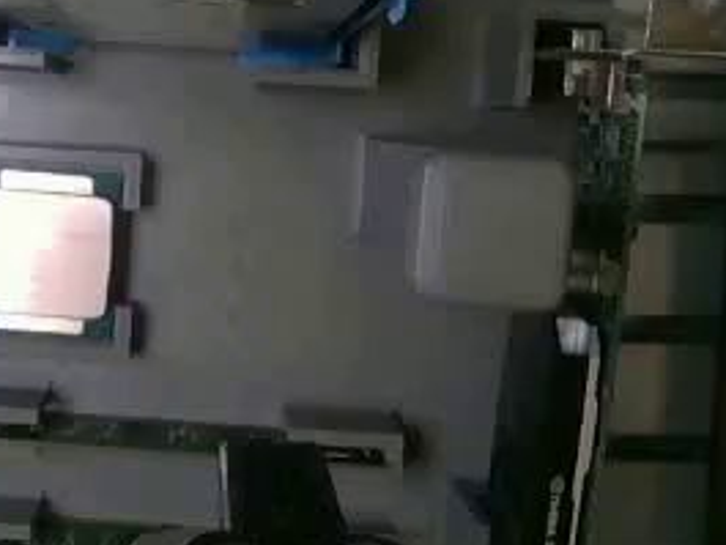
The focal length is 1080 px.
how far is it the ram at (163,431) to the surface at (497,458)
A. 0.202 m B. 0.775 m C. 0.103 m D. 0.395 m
C
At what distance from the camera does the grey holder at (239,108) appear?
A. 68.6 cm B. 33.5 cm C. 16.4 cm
B
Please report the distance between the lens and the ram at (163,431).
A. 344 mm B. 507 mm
A
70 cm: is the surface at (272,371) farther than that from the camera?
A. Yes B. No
B
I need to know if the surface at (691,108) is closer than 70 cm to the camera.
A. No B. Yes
B
